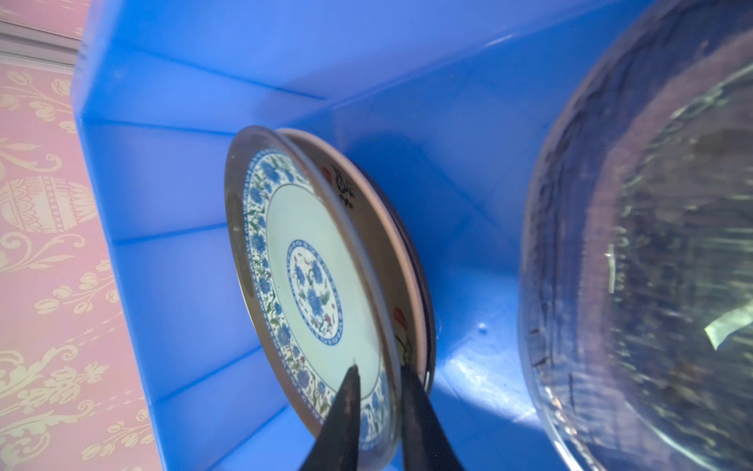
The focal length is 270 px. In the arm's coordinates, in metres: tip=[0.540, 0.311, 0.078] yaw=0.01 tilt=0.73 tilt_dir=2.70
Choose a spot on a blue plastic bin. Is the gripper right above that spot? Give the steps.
Blue plastic bin: pixel (435, 89)
Where the gripper would land: (436, 322)
Error right in the image ≈ -0.002 m
Error up in the image ≈ 0.101 m
Image right, in the arm's axes = (cos(yaw), sin(yaw)) = (cos(0.01), sin(0.01)) = (1.000, 0.010)
Image up, in the arm's axes = (-sin(yaw), cos(yaw)) = (-0.010, 1.000)
Move = error right · image right + error up · image up = -0.002 · (1.000, 0.010) + 0.101 · (-0.010, 1.000) = (-0.003, 0.101) m
Goal = tip + move = (0.540, 0.311) + (-0.003, 0.101) = (0.537, 0.412) m
Length of the move = √((-0.003)² + 0.101²) = 0.101 m
Lined up (within 0.02 m)? 0.101 ≥ 0.02, so no
